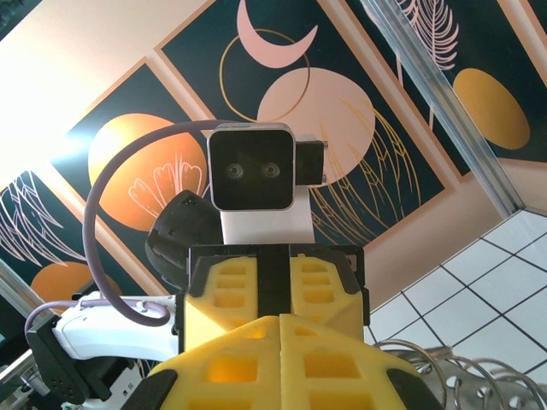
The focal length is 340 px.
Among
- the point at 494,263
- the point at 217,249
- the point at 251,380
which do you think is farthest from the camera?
the point at 494,263

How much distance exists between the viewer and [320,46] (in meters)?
0.69

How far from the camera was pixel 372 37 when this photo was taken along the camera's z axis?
26.86 inches

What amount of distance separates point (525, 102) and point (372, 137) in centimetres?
27.5

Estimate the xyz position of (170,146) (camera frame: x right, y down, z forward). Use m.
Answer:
(-0.223, -0.135, 0.731)

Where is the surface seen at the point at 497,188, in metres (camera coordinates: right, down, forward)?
(0.488, -0.044, 0.730)

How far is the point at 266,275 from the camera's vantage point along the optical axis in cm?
17.2

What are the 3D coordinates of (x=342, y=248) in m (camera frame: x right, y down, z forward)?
(0.038, 0.022, 0.186)

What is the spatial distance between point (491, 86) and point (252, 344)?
664mm

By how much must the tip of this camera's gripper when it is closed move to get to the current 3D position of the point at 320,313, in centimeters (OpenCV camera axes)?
(1.3, 0.0, 1.7)

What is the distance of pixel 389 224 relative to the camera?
2.531 feet

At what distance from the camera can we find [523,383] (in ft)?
1.39

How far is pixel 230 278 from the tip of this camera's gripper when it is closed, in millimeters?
48

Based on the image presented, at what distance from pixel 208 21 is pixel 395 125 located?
44.2cm

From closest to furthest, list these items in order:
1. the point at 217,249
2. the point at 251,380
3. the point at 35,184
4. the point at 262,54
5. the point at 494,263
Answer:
the point at 251,380
the point at 217,249
the point at 494,263
the point at 262,54
the point at 35,184

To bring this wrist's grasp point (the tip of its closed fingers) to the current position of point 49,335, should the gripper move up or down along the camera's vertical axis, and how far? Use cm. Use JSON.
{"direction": "down", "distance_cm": 10.6}

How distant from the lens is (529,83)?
0.49 metres

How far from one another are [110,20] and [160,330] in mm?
644

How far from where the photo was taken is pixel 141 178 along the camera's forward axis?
2.447 ft

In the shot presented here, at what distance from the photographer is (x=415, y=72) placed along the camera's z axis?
685 mm

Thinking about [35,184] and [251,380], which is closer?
[251,380]

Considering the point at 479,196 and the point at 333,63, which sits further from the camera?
the point at 479,196

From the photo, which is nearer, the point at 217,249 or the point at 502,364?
the point at 217,249

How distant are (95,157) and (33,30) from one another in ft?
0.88

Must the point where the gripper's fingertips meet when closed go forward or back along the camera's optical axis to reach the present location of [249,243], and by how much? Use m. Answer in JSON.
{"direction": "forward", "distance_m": 0.088}

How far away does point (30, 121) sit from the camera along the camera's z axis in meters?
0.71

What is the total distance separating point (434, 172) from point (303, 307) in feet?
2.39
